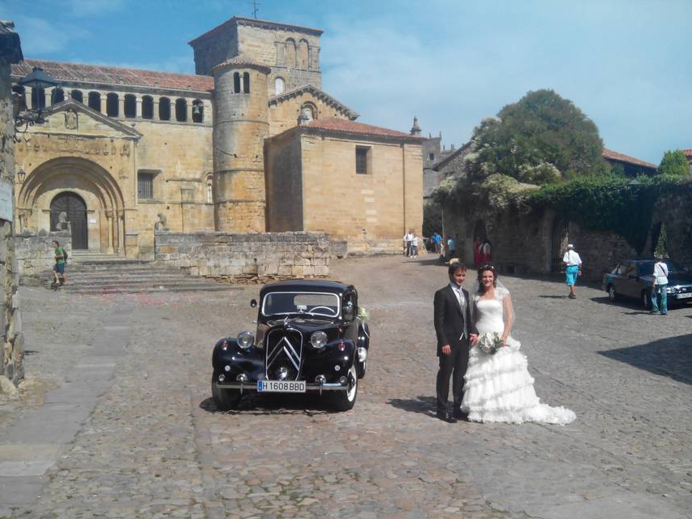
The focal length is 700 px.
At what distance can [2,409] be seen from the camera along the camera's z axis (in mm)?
7968

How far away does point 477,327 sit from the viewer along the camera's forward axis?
7.56 meters

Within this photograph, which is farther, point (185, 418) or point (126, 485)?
point (185, 418)

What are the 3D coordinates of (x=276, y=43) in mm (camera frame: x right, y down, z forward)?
(-4912, -15219, 49194)

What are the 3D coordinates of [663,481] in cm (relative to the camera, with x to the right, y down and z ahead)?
(247, 173, 545)

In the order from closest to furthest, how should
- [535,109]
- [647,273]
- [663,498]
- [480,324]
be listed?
1. [663,498]
2. [480,324]
3. [647,273]
4. [535,109]

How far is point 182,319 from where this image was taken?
57.0ft

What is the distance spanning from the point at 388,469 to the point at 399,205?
35.7 metres

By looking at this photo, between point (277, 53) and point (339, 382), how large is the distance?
44.5 m

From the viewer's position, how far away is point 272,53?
161ft

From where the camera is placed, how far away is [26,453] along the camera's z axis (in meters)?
6.27

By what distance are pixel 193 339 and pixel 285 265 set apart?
12001 millimetres

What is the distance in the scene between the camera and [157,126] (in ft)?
137

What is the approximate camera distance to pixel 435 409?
817 centimetres

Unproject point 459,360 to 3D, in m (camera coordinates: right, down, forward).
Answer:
(1.24, 1.10, 7.63)

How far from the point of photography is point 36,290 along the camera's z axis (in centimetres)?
2195

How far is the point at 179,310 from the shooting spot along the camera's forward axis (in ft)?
62.9

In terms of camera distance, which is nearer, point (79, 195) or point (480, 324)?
point (480, 324)

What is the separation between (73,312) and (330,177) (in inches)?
891

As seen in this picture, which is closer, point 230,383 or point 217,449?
point 217,449

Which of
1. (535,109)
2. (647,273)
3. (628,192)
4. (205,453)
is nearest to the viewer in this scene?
(205,453)

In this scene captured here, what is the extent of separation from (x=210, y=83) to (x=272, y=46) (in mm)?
7337

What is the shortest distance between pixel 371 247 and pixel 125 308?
21973 mm
